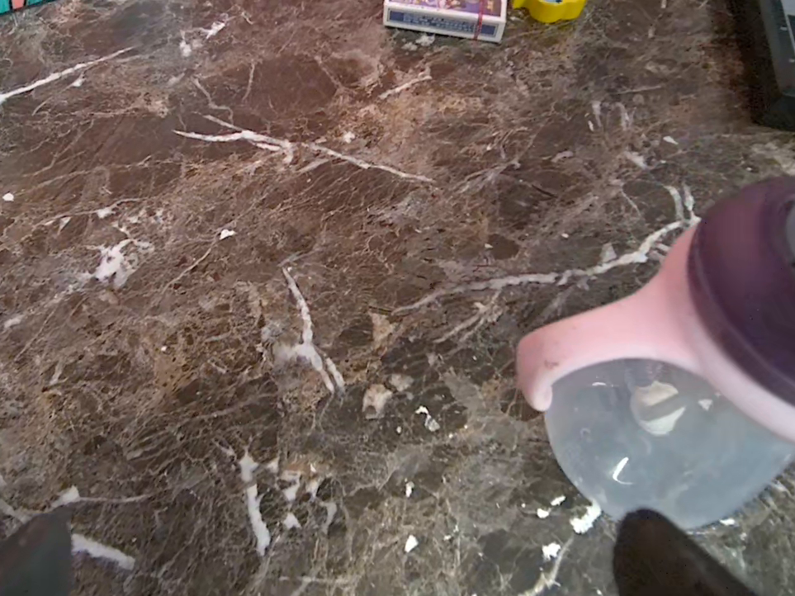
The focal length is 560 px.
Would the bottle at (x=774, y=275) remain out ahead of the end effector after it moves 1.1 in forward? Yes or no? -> yes
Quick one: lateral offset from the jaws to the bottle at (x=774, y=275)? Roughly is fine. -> 4 in right
